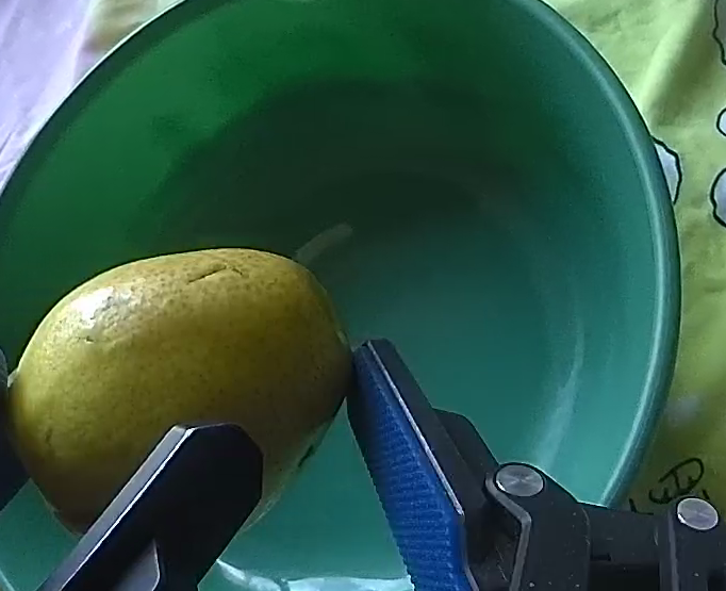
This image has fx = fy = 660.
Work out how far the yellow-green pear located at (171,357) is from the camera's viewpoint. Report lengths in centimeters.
About 9.7 centimeters.

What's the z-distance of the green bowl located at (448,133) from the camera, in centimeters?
21.9 centimeters from the camera.

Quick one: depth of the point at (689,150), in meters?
It's about 0.193 meters away.

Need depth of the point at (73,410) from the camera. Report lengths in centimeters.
I'd say 9.5 centimeters.

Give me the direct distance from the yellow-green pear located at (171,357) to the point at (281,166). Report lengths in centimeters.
roughly 15.2 centimeters

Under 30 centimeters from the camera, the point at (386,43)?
Yes

